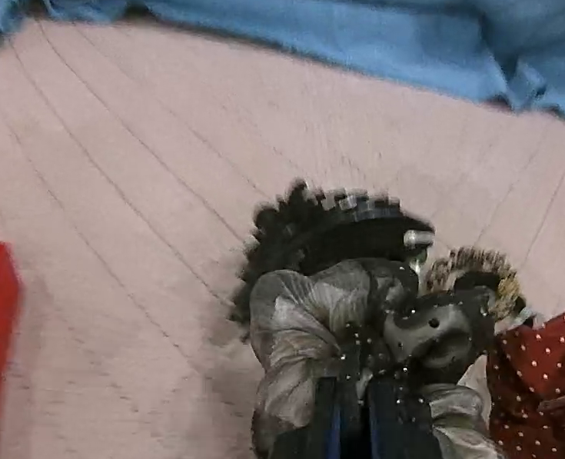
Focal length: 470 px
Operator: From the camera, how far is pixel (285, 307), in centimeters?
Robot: 14.2 centimeters
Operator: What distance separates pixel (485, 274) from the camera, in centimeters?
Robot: 25.4 centimeters
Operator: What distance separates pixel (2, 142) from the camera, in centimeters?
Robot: 27.0 centimeters
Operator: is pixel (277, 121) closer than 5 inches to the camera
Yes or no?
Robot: No
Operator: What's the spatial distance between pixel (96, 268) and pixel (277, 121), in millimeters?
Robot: 169 millimeters
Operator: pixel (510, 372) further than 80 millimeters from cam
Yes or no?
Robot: Yes
